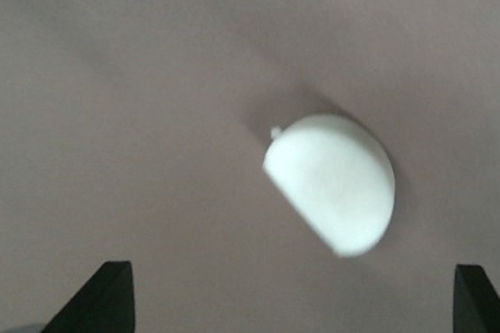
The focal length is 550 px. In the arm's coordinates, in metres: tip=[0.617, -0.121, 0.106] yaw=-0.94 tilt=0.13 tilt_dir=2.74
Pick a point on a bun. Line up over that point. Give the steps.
Bun: pixel (330, 184)
Spot straight below the gripper: (323, 205)
Offset right in the image ≈ 0.003 m
Offset up in the image ≈ 0.010 m
Image right, in the arm's axes = (cos(yaw), sin(yaw)) = (cos(-0.94), sin(-0.94)) = (0.590, -0.808)
Image up, in the arm's axes = (-sin(yaw), cos(yaw)) = (0.808, 0.590)
Move = offset right * image right + offset up * image up = 0.003 * (0.590, -0.808) + 0.010 * (0.808, 0.590) = (0.010, 0.003) m
Target = tip + move = (0.617, -0.121) + (0.010, 0.003) = (0.627, -0.118) m
Length of the move = sqrt(0.010^2 + 0.003^2) = 0.010 m
Lined up to begin with (within 0.02 m)? 0.010 < 0.02, so yes
